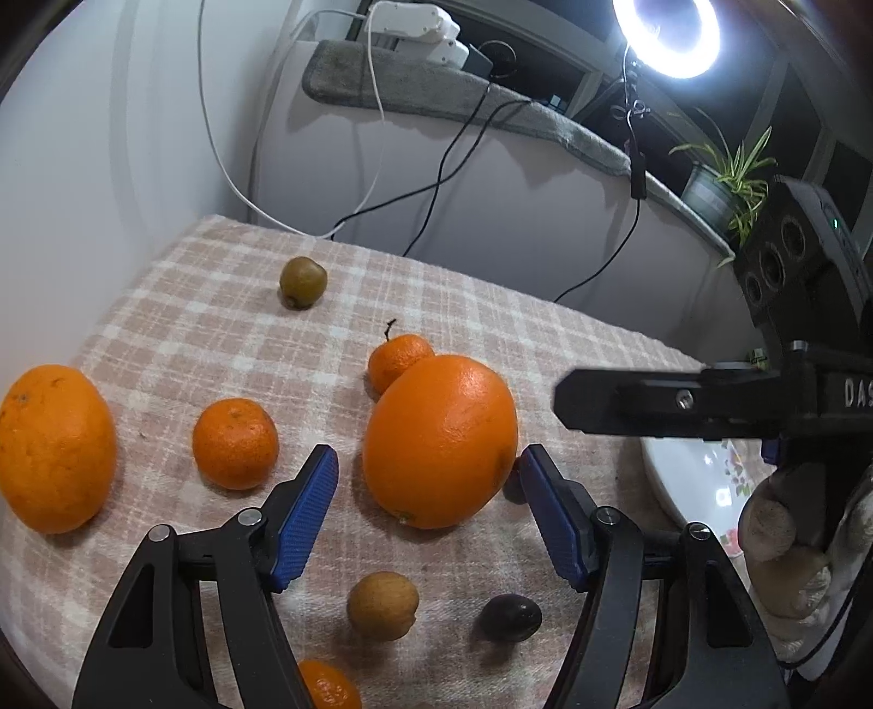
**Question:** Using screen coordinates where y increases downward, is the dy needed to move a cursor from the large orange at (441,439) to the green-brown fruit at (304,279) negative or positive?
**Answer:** negative

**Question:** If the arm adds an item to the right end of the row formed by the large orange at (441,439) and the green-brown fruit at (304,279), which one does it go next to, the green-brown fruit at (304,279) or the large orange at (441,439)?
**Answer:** the large orange

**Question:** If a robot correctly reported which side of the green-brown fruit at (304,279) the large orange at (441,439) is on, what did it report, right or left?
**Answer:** right

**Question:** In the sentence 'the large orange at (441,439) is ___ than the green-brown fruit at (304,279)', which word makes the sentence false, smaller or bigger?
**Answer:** smaller

